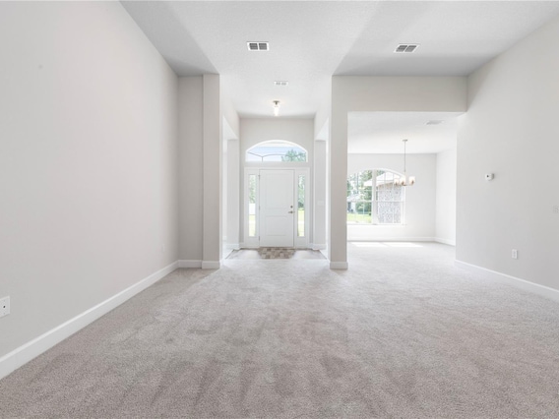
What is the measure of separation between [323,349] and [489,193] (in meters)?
3.79

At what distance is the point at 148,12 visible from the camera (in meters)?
3.21

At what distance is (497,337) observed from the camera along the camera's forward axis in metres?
2.37

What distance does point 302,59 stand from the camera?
4.28 metres

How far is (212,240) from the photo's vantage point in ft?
15.8

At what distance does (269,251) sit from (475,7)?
17.6 ft

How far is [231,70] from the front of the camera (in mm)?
4618

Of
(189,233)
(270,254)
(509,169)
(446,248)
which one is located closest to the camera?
(509,169)

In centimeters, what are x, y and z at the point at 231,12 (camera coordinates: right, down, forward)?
(-52, -212, 322)

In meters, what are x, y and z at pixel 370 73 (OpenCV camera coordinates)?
(1.44, -2.17, 4.81)

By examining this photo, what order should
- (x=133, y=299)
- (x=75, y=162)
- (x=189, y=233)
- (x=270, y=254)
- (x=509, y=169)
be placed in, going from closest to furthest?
1. (x=75, y=162)
2. (x=133, y=299)
3. (x=509, y=169)
4. (x=189, y=233)
5. (x=270, y=254)

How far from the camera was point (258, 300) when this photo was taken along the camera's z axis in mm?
3230

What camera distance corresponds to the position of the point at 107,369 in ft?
5.95

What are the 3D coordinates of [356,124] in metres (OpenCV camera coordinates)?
(1.66, -1.84, 6.53)

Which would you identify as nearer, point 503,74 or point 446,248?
point 503,74

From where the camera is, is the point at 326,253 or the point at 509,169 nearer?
the point at 509,169

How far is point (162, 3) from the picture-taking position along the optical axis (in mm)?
3073

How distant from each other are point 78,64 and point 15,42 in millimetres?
586

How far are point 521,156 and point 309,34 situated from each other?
120 inches

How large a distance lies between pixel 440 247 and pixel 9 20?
9018mm

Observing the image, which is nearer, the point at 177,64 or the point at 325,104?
the point at 177,64

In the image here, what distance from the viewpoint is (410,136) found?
7498 millimetres

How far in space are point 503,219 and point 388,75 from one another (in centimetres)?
275
